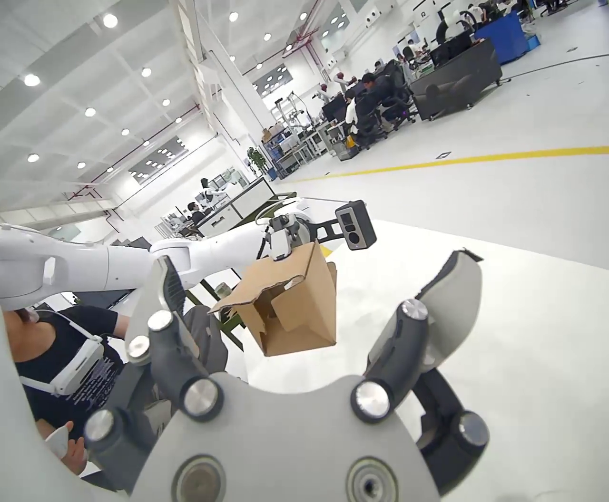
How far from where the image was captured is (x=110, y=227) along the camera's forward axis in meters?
5.544

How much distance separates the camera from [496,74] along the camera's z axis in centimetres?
225.2

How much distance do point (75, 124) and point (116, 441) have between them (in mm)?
5890

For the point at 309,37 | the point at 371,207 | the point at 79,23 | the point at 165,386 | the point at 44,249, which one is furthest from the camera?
the point at 309,37

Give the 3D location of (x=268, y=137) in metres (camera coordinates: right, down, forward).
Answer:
(-0.513, -2.115, 4.447)

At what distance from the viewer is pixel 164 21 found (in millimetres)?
3315

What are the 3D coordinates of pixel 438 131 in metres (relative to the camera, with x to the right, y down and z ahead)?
(1.653, -1.279, 2.460)

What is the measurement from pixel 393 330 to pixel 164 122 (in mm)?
7008

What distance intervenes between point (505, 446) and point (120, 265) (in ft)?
2.118

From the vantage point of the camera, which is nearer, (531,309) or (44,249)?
(531,309)

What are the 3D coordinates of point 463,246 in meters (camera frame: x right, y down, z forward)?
(0.357, 0.006, 0.458)

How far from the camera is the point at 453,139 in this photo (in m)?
2.122

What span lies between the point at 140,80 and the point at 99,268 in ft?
17.752

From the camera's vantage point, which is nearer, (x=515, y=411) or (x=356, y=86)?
(x=515, y=411)

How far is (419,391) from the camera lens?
8.0cm

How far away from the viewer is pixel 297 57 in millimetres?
5457

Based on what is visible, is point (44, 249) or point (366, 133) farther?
point (366, 133)

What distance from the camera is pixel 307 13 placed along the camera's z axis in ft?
16.180

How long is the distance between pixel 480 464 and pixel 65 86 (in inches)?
210.34

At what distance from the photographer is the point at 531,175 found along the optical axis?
1264 mm

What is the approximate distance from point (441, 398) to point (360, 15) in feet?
21.828

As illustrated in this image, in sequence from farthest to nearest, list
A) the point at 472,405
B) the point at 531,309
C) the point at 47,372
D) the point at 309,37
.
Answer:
the point at 309,37 > the point at 47,372 > the point at 531,309 > the point at 472,405

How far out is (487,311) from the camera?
1.123ft
